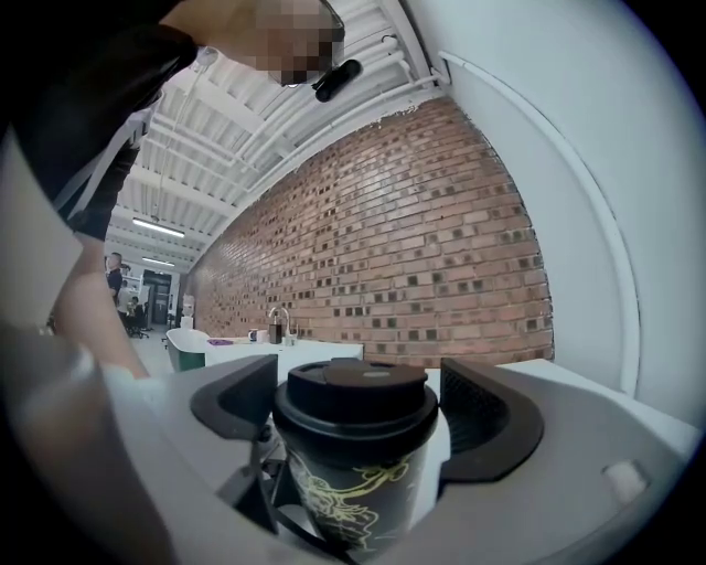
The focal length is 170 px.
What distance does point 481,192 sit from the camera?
620 mm

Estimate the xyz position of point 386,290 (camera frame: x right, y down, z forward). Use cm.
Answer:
(14.0, 6.3, 78.3)

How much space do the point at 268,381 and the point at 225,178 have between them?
267.4 centimetres

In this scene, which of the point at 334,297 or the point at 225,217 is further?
the point at 225,217

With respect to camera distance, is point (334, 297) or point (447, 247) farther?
point (334, 297)

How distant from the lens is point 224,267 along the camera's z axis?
82.15 inches

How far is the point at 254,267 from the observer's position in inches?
60.14

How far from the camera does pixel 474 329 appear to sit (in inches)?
22.13

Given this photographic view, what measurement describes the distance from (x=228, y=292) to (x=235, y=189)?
5.731ft

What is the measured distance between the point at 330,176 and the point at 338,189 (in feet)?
0.66

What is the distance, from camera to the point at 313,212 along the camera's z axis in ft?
3.87

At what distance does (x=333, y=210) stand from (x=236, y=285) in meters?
1.50

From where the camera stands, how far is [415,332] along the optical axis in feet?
2.23

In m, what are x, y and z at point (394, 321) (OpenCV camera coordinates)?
(0.169, 0.201, 0.736)

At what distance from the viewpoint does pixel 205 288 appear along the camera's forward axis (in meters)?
2.61

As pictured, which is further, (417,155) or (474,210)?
(417,155)

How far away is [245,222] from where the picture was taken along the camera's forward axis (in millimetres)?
1941
